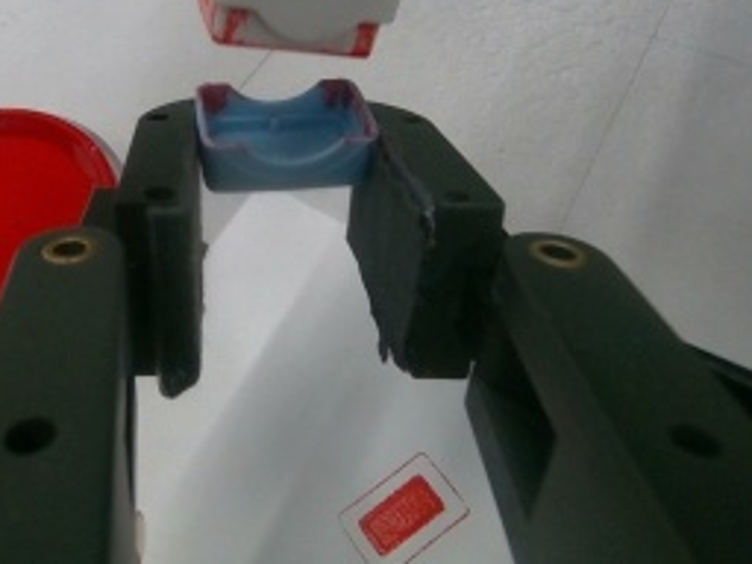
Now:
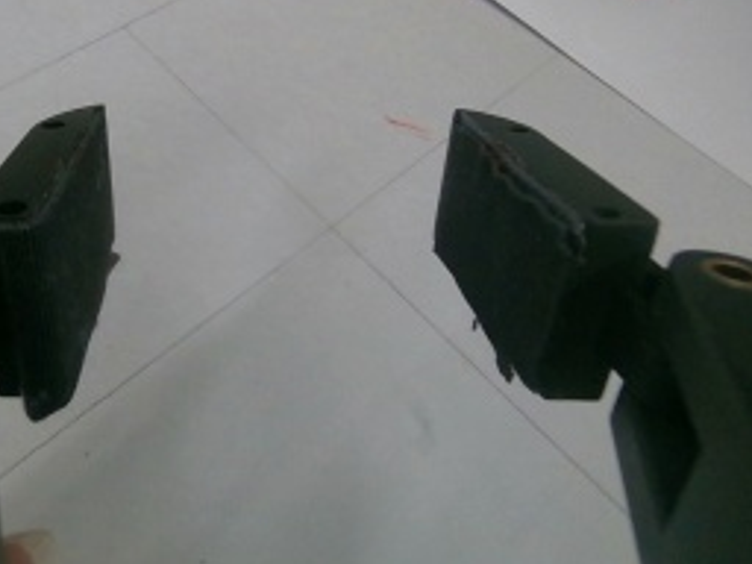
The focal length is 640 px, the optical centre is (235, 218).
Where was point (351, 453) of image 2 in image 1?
out of view
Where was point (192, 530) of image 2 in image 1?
out of view
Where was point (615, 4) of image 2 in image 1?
out of view
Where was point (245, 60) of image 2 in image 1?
out of view
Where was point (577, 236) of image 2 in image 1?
on the gripper
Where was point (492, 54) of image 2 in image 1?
out of view
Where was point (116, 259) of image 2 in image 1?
moved
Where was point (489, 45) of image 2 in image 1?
out of view
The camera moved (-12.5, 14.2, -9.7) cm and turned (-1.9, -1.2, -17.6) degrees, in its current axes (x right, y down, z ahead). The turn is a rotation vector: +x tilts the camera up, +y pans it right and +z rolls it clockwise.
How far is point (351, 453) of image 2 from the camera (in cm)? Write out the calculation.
In image 1: out of view, so can't triangulate
Depth ≈ 13.2 cm
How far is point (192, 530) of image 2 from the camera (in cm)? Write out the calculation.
In image 1: out of view, so can't triangulate
Depth ≈ 12.3 cm
